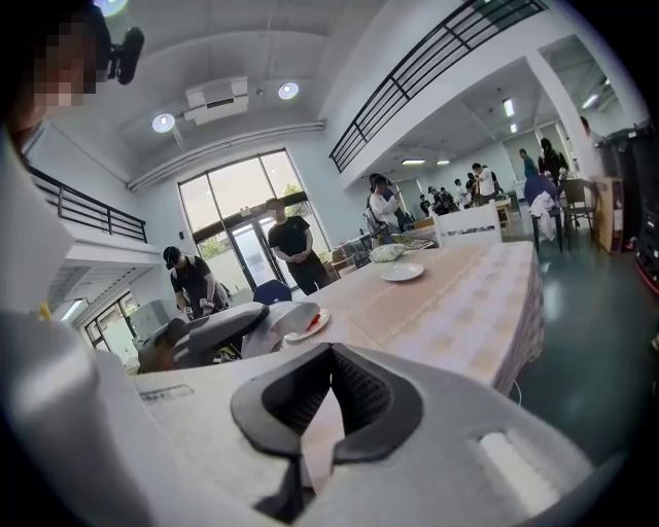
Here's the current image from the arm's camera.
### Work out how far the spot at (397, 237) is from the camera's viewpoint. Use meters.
roughly 1.77 metres

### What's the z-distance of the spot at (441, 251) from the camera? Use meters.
roughly 0.53 metres

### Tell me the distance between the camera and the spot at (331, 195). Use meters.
roughly 4.52 metres

